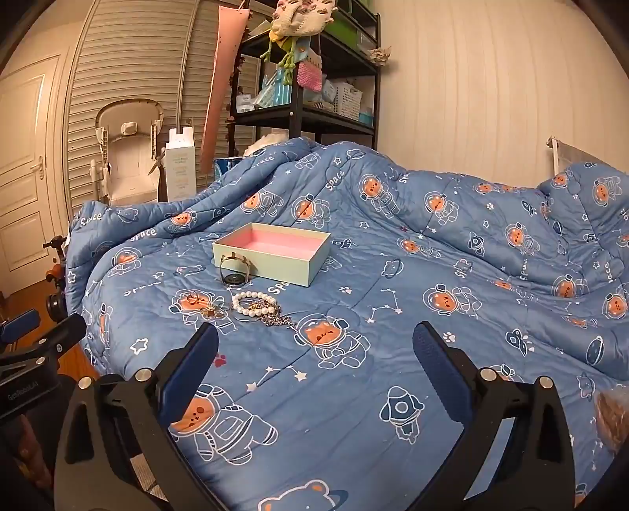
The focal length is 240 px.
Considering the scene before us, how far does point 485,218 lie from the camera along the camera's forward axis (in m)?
0.532

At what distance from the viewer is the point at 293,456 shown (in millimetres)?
147

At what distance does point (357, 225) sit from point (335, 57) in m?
1.168

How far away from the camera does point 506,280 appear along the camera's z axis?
454mm

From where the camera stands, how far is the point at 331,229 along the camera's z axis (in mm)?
632

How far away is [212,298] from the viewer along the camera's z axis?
1.148 ft

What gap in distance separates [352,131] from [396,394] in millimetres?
1475

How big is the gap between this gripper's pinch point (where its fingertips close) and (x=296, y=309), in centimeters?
22.8

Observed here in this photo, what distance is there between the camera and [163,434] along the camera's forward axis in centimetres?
3.9

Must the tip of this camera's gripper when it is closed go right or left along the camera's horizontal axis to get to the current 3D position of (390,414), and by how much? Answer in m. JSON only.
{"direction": "right", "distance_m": 0.072}

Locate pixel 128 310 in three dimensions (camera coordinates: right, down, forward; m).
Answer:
(-0.283, 0.087, 0.281)

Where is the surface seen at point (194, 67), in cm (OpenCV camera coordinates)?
(-91.0, -142.4, 126.1)

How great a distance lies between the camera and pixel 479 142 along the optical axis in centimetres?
104.7

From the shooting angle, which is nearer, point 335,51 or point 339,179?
point 339,179

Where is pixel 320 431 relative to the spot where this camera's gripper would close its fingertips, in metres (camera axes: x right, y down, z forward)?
(0.004, 0.121, 0.044)

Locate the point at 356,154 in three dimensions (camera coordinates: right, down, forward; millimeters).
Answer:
(124, -289, 654)

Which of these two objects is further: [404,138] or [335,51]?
[404,138]

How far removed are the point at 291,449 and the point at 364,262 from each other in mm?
396

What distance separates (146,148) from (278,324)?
1.579 metres

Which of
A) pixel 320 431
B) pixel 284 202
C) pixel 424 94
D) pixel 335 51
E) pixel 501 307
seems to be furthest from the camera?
pixel 424 94

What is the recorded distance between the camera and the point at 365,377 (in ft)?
0.779

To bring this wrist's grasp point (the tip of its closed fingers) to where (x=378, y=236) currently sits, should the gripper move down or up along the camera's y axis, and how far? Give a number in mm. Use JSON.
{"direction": "up", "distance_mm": 82}

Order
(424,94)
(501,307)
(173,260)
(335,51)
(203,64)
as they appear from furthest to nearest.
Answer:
1. (203,64)
2. (424,94)
3. (335,51)
4. (173,260)
5. (501,307)

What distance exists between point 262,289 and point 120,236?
0.394 meters

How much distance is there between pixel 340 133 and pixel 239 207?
4.145 feet

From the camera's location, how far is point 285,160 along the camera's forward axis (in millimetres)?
726

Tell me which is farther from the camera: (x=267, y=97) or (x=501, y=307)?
(x=267, y=97)
